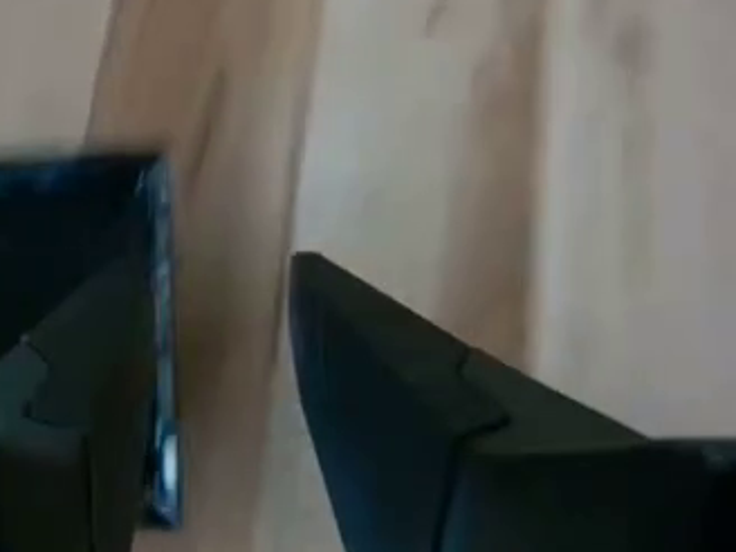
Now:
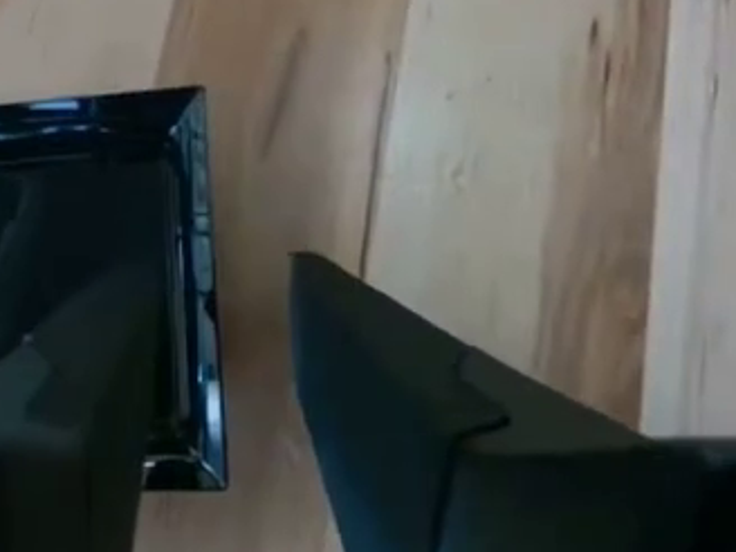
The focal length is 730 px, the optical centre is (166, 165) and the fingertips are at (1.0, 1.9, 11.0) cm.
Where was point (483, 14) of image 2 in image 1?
[382, 58]
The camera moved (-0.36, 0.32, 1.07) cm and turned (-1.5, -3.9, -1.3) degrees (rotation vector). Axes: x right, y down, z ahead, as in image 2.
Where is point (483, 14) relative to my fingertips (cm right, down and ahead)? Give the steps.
Match in image 1: (382, 58)
Lens distortion: small
Corrected for the turn = (382, 58) rotated by (1.5, 3.9, 1.3) degrees = (441, 41)
Shift in x = 441 − 483 = -42 px
Pixels from centre = 441 − 166 = 275 px
Depth = (focal length × move right − pixels from centre × move ahead) / shift = (730 × (-0.36) − 275 × 1.07) / (-42) = (-262.8 − 294.25) / (-42) = -557.05 / (-42) = 13.3 cm
Right of the camera = (x − centre x) × depth / focal length = (483 − 166) × 13.3 / 730 = 5.8 cm
Down from the camera = (y − centre y) × depth / focal length = (14 − 165) × 13.3 / 730 = -2.8 cm
From the fingertips = (right, down, depth) − fingertips = (5.8, -2.8, 13.3) − (1.0, 1.9, 11.0) = (4.8, -4.7, 2.3) cm
Would closing now pinch that exact spot? no
